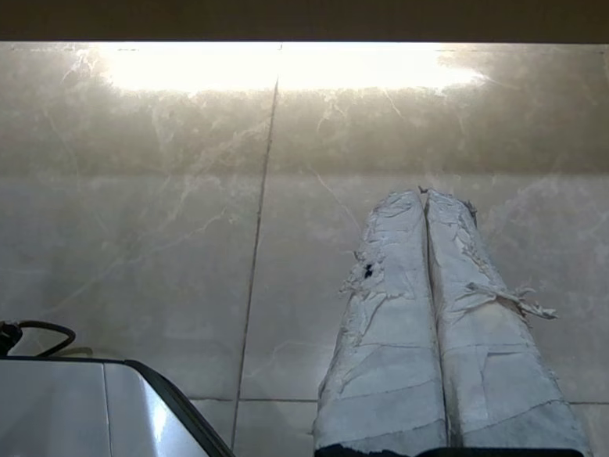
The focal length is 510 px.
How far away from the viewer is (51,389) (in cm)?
45.2

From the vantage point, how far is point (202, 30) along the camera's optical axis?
642 millimetres

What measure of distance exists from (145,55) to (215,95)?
0.526 ft

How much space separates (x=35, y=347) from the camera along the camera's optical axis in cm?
73.1

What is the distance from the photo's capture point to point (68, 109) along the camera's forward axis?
90.0 centimetres

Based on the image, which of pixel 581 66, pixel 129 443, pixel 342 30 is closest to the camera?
pixel 129 443

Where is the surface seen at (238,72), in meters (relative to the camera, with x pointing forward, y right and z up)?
(0.892, -0.110, 0.267)

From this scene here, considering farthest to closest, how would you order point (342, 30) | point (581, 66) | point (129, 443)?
point (581, 66) → point (342, 30) → point (129, 443)

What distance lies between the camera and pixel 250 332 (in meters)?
0.70

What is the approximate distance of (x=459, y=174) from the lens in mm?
750

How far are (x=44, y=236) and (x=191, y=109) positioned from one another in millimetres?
294

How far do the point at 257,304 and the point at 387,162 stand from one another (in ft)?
0.96

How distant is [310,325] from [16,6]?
0.52 meters

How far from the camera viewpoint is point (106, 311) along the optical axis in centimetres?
74.0

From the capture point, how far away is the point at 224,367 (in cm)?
68.7

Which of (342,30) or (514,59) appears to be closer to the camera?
(342,30)

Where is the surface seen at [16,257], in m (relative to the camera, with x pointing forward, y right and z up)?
(0.794, -0.413, -0.042)

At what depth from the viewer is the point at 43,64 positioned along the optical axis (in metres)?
0.95

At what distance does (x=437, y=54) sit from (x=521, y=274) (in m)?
0.43

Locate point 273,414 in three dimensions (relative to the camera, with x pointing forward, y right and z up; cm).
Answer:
(65.6, -3.9, -24.0)

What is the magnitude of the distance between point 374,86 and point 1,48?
66.9 cm

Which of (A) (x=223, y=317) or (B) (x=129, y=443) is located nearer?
(B) (x=129, y=443)
